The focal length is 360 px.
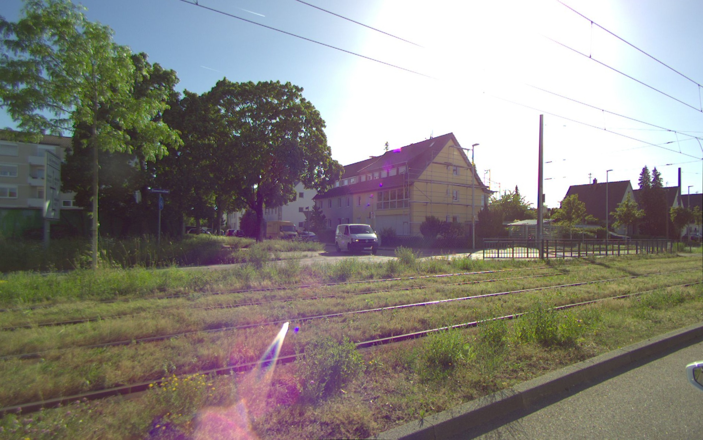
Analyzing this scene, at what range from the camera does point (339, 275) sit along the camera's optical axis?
1041 cm

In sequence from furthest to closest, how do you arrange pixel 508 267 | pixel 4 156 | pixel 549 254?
pixel 4 156 > pixel 549 254 > pixel 508 267

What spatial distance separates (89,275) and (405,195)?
3301cm

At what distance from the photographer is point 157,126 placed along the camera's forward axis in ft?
30.8

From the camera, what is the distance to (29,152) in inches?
2017

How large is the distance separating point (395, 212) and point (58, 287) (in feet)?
113

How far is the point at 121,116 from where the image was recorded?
8217 mm

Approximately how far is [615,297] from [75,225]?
91.2 ft

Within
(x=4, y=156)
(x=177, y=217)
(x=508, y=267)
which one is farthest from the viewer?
(x=4, y=156)

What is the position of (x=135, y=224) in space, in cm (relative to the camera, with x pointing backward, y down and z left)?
(-2452, 16, 1489)

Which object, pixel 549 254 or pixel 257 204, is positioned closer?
pixel 549 254

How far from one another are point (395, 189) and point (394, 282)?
3133cm

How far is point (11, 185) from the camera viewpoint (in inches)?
1979

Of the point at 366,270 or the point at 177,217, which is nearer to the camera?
the point at 366,270

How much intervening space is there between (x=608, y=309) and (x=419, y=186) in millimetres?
31981

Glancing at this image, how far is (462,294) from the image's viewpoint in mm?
7786

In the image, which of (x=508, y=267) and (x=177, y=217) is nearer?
(x=508, y=267)

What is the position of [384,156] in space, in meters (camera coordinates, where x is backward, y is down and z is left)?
(-48.10, -8.51, -4.02)

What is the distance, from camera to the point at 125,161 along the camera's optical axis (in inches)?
838

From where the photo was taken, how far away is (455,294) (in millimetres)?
7749

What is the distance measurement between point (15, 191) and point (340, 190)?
1793 inches

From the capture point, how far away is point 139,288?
7.82 m

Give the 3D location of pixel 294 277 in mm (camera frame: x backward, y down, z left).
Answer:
(-9586, 1406, 1595)
